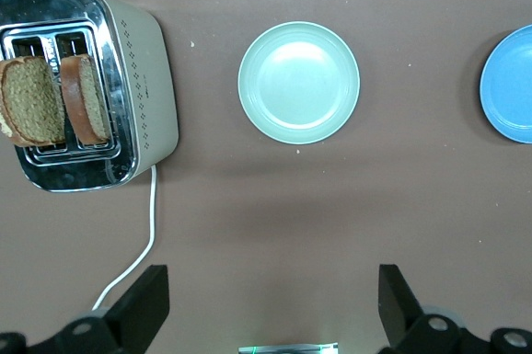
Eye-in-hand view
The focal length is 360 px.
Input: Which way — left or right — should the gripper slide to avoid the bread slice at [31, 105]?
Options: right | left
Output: right
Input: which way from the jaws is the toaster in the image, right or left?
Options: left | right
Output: left
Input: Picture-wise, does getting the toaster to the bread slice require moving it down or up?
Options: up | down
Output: down
